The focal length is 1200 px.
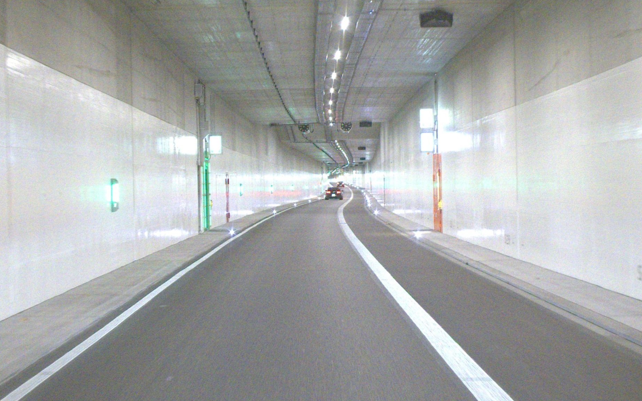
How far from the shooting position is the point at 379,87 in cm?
4143

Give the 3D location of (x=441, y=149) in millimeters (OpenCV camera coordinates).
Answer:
(3810, -1592, 37904)

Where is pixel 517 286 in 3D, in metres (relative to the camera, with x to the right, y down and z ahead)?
(3.15, 1.37, 19.17)

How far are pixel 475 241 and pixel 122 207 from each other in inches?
513

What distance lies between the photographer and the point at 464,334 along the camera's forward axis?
12.9 m

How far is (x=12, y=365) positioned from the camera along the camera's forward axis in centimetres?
1007

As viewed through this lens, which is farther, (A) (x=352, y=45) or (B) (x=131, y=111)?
(A) (x=352, y=45)

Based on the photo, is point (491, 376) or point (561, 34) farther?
point (561, 34)

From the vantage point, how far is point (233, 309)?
15.6 metres

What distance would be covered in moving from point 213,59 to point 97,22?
1310cm

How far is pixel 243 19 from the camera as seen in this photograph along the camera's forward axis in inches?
948

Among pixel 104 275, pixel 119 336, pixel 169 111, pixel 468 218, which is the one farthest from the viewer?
pixel 468 218

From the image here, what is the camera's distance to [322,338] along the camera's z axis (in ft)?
41.1

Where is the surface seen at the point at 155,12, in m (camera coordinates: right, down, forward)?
(-3.18, -3.59, 22.95)

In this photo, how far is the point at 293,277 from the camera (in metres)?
20.9

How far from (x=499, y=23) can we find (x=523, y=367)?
15513 mm

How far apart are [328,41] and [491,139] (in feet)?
14.9

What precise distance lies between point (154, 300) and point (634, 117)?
6.82 m

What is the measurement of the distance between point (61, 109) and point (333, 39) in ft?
37.4

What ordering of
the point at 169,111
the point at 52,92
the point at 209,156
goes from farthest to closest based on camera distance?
the point at 209,156
the point at 169,111
the point at 52,92

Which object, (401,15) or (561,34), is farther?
(401,15)

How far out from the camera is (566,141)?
19727 mm

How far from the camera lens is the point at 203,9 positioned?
74.2ft
